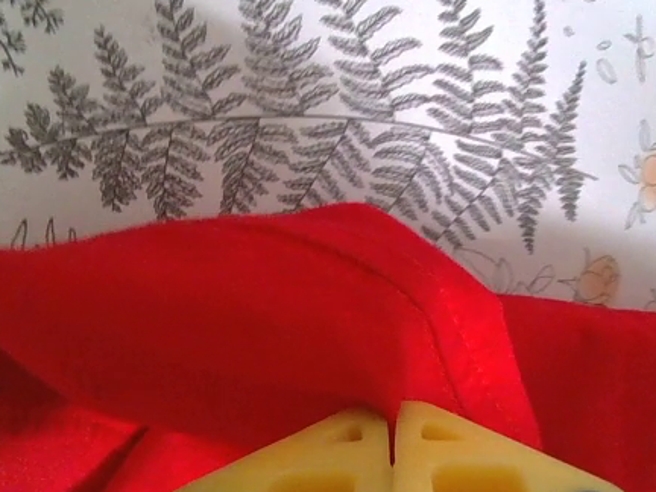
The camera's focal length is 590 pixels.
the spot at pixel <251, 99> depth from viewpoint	13.7cm
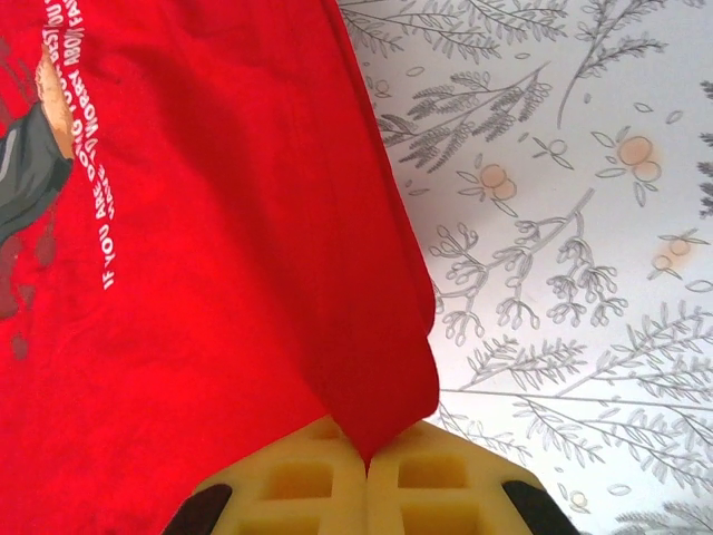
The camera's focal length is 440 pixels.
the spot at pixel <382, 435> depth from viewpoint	7.8cm
